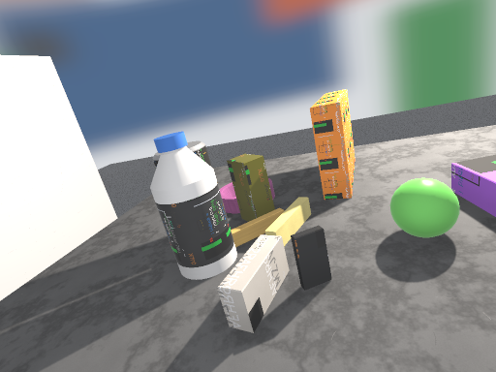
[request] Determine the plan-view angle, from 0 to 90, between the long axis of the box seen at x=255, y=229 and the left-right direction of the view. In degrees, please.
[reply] 28°
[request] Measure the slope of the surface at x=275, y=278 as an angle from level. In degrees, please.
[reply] 90°
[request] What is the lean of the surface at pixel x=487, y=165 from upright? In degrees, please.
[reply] 90°
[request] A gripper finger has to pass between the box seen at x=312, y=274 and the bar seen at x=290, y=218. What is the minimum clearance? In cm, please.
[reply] 6.2 centimetres
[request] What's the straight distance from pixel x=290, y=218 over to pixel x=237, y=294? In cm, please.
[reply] 14.1 centimetres
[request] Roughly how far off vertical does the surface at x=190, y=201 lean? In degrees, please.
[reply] 1°
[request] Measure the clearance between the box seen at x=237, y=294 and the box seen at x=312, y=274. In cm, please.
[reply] 1.8 centimetres
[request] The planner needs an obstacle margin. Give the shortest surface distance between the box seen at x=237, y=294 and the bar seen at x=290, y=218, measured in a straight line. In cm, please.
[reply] 3.0 centimetres
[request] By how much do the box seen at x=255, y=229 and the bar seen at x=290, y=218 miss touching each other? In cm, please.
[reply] 0.8 centimetres
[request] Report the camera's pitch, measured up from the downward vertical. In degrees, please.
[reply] 71°
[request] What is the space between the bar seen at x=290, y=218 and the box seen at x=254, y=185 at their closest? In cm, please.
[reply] 3.0 centimetres
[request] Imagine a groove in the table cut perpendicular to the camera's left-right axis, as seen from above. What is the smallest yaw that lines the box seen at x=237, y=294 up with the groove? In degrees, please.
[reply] 33°
